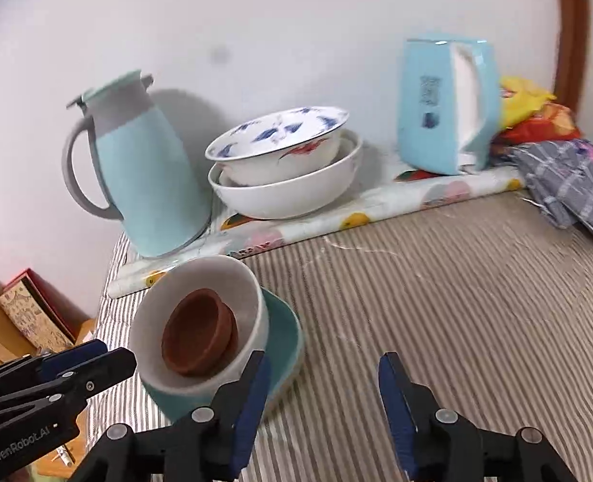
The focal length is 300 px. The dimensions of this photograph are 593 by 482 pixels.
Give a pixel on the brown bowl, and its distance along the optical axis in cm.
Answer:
[197, 334], 21.6 cm

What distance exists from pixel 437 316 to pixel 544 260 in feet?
0.556

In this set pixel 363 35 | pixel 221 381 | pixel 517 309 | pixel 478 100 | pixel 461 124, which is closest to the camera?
pixel 221 381

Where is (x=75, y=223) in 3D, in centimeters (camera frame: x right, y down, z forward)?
(-42.7, -5.0, 45.4)

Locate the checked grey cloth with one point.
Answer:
[578, 187]

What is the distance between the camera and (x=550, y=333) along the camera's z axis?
0.201m

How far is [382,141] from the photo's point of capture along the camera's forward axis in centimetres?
48.8

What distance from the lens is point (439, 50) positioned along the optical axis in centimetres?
28.6

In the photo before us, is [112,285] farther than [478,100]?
Yes

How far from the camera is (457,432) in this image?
0.059 metres

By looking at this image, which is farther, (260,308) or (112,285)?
(112,285)

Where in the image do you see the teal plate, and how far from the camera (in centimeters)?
[286, 331], 22.7 centimeters

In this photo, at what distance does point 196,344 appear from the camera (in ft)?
0.689

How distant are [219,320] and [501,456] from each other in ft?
0.627

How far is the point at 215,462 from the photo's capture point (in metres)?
0.056

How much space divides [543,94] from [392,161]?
328 mm

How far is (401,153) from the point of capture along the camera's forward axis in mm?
427

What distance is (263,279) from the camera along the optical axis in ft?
1.055

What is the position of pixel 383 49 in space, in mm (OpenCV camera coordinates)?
(126, -311, 385)

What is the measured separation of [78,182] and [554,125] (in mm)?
809
